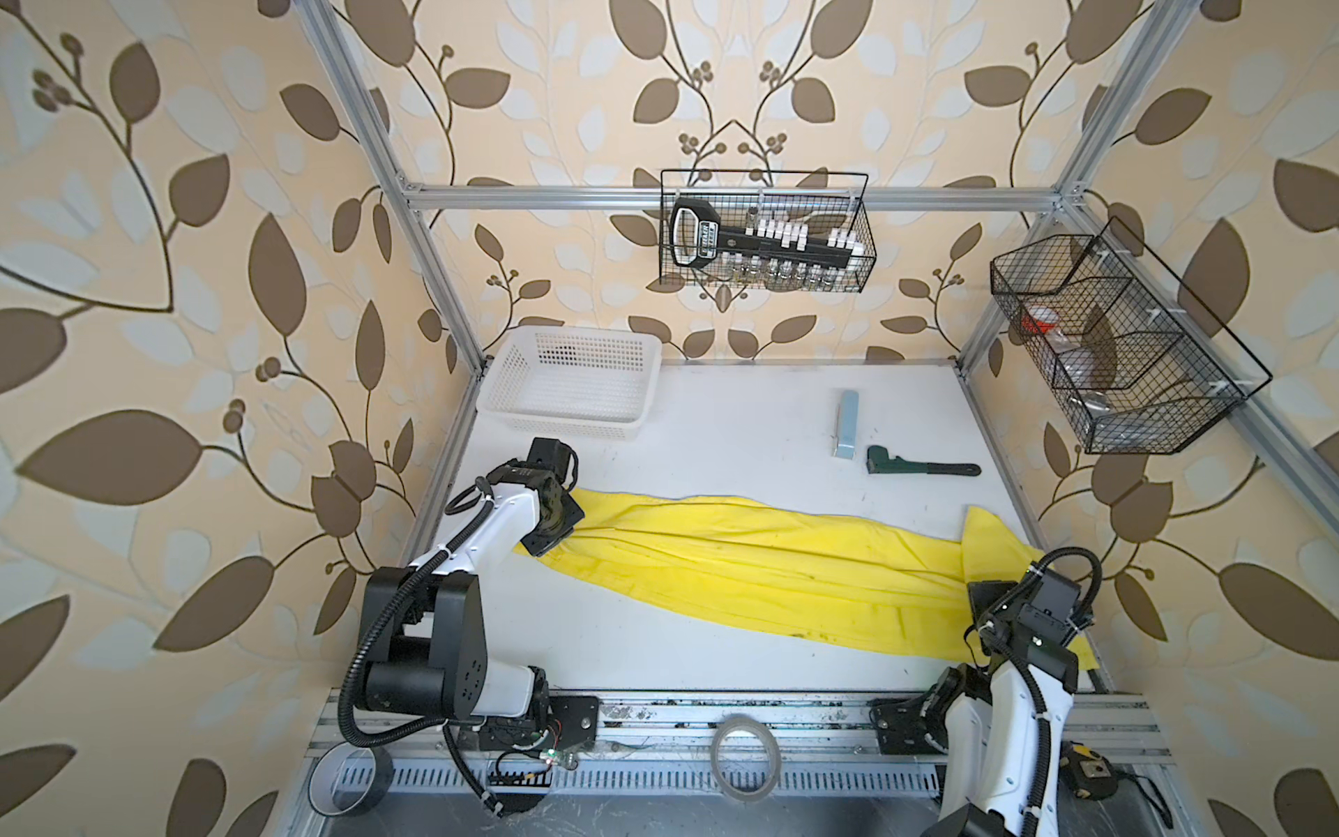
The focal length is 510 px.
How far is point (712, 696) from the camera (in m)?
0.783
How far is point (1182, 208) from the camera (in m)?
0.719
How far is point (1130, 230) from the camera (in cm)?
77.3
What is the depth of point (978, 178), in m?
0.930
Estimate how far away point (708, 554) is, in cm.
87.1
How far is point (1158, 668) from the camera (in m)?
0.764
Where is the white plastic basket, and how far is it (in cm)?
(547, 381), 118.1 cm
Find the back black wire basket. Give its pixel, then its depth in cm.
(803, 229), 83.1 cm
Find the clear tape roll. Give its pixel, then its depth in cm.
(740, 722), 78.4 cm
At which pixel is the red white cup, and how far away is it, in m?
(1040, 320), 0.826 m
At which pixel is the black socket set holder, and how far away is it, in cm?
(698, 234), 86.2 cm
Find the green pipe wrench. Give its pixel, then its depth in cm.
(877, 460), 103.3 cm
